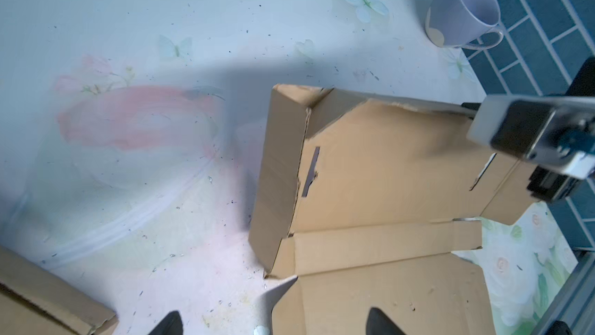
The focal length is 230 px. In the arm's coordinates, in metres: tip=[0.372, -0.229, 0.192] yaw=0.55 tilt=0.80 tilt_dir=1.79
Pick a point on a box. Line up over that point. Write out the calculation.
Box: at (26, 325)
Spot straight below the gripper: (217, 279)
Error right in the image ≈ -0.139 m
Error up in the image ≈ -0.020 m
Image right, in the arm's axes = (cos(yaw), sin(yaw)) = (cos(0.55), sin(0.55)) = (0.853, 0.523)
Image up, in the arm's axes = (-sin(yaw), cos(yaw)) = (-0.523, 0.853)
Move = error right × image right + error up × image up = -0.139 × (0.853, 0.523) + (-0.020) × (-0.523, 0.853) = (-0.108, -0.090) m
Goal = tip + move = (0.372, -0.229) + (-0.108, -0.090) = (0.264, -0.319) m
Length of the move = √((-0.108)² + (-0.090)²) = 0.141 m
Lined up already (within 0.02 m)? 0.141 ≥ 0.02, so no
